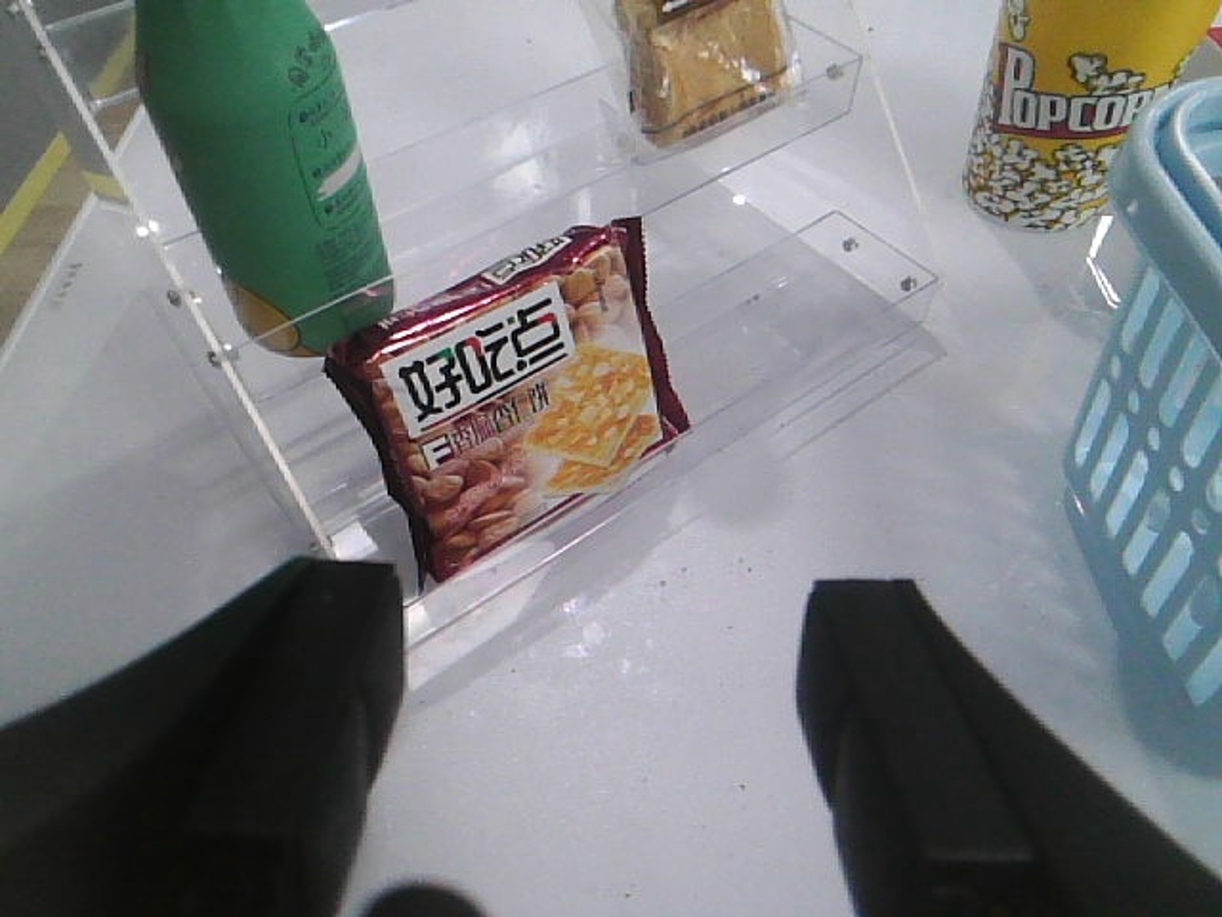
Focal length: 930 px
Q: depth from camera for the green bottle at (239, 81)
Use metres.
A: ~0.300 metres
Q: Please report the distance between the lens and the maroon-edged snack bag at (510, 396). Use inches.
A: ~15.2 inches
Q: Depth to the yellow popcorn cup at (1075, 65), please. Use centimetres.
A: ~49.6 centimetres
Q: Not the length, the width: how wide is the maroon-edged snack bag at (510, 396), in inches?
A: ~5.3 inches
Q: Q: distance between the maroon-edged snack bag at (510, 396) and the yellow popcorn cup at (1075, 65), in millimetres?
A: ~353 millimetres
